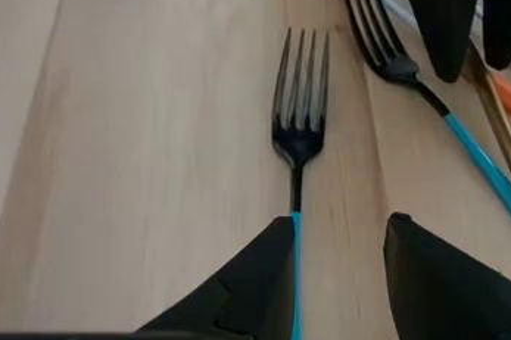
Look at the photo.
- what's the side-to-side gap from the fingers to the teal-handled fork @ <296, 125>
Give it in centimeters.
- left 1.2 cm
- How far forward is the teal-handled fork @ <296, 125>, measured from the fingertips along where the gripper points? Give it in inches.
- 3.7 in
